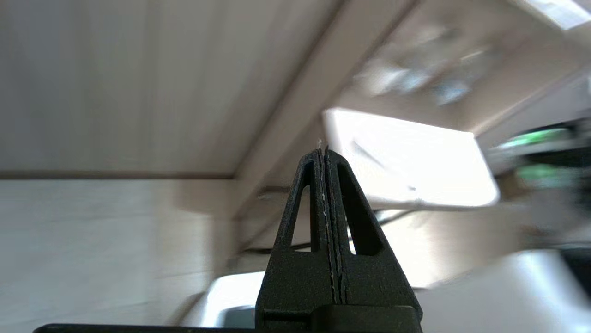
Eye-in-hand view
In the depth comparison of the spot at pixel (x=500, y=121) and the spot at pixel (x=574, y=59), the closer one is the spot at pixel (x=574, y=59).
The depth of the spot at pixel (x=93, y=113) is 78.5 cm.
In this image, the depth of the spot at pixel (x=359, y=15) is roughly 59.4 cm.
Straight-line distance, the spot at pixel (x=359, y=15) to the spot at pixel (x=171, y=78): 45.5 cm.
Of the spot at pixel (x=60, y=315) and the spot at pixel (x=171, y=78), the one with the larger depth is the spot at pixel (x=60, y=315).
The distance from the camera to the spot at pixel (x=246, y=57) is 73.2 cm.
